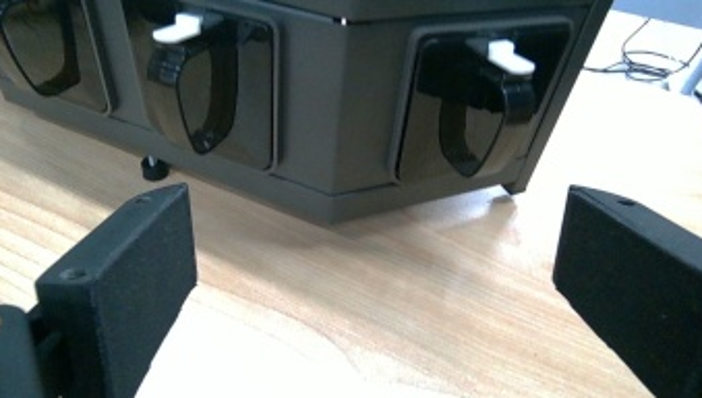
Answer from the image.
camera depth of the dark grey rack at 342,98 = 19.1 cm
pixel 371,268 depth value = 25.1 cm
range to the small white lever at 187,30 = 18.4 cm
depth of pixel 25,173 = 27.7 cm
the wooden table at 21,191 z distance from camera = 26.5 cm
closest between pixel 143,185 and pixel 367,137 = pixel 367,137
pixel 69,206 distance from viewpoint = 26.1 cm
